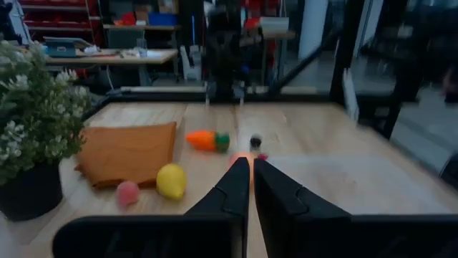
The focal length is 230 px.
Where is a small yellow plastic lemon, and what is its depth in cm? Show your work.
Position in the image: (170, 179)
Opposite edges: (166, 196), (176, 165)
Size in the image = √((176 − 166)² + (196 − 165)²) = 33 px
Actual size ≈ 4.6 cm
Distance = focal length × actual size ÷ size in the image = 230 × 4.6 ÷ 33 = 32.1 cm
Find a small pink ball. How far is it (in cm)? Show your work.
Position in the image: (127, 192)
Opposite edges: (128, 181), (128, 205)
Size in the image = 205 − 181 = 24 px
Actual size ≈ 3.3 cm
Distance = focal length × actual size ÷ size in the image = 230 × 3.3 ÷ 24 = 31.6 cm
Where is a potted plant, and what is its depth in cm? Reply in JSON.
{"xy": [44, 104], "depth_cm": 24.5}
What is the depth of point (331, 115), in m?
0.661
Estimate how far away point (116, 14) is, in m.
4.566
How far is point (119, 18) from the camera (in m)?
4.597
